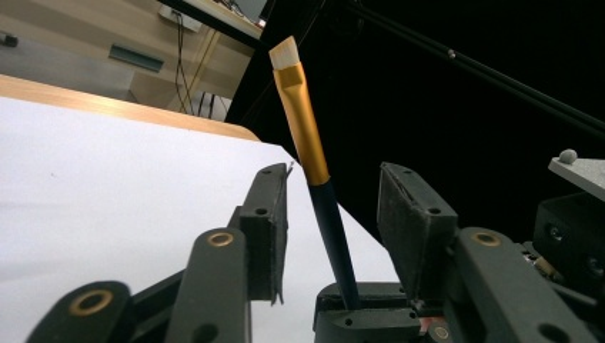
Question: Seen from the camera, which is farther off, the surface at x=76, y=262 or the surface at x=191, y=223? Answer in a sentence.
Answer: I'd go with the surface at x=191, y=223.

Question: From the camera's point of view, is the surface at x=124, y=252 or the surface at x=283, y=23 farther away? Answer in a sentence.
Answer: The surface at x=283, y=23 is farther.

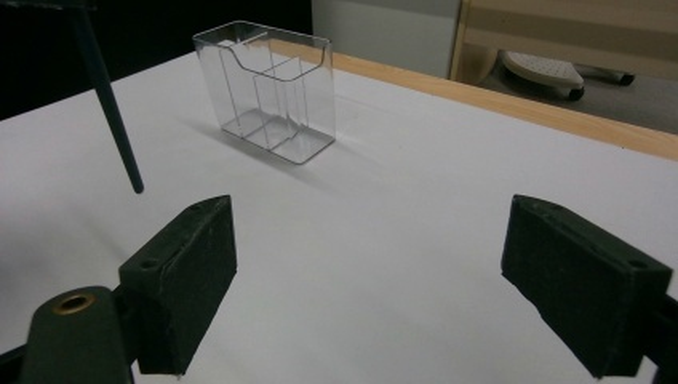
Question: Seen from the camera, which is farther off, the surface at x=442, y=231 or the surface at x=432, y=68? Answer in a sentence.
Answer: I'd go with the surface at x=432, y=68.

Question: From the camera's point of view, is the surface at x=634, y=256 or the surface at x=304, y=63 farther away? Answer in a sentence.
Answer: The surface at x=304, y=63 is farther.

